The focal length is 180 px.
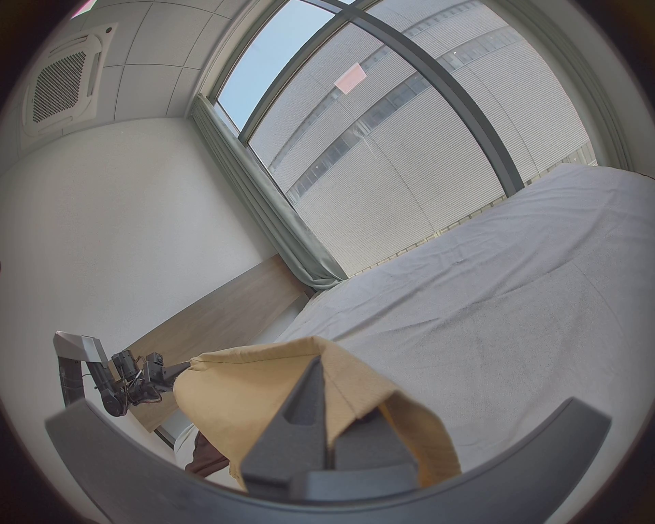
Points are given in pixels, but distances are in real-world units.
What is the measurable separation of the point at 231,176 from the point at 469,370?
1872 mm

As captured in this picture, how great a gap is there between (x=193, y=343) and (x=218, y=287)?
41.3 centimetres

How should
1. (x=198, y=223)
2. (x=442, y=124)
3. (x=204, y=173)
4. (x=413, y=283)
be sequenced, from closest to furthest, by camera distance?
(x=413, y=283)
(x=442, y=124)
(x=198, y=223)
(x=204, y=173)

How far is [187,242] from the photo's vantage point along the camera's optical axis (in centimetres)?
102.9

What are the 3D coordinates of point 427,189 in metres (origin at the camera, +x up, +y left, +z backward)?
(0.451, -0.623, -0.963)

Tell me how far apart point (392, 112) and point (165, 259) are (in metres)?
1.706

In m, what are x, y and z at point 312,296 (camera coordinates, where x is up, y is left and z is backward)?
(-0.279, 0.123, -1.417)

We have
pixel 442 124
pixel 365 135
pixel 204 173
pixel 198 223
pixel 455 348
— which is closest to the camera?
pixel 455 348

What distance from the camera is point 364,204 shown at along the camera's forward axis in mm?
1179

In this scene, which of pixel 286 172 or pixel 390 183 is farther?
pixel 286 172

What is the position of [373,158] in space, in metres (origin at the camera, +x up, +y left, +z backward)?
(0.677, -0.299, -1.034)

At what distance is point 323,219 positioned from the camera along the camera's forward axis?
53.63 inches

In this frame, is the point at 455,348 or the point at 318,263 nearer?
the point at 455,348

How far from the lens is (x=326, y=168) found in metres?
1.196

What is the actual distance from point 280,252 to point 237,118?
4.921 feet

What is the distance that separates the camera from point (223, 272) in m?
1.142

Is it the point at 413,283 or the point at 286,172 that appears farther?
the point at 286,172

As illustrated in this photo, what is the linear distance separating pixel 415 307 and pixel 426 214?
772 millimetres

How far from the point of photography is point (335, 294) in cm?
117.2

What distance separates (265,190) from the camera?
4.268 ft

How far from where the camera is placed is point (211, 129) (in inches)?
50.30

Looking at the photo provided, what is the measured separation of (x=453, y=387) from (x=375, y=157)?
47.61 inches

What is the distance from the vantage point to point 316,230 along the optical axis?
1.424 metres
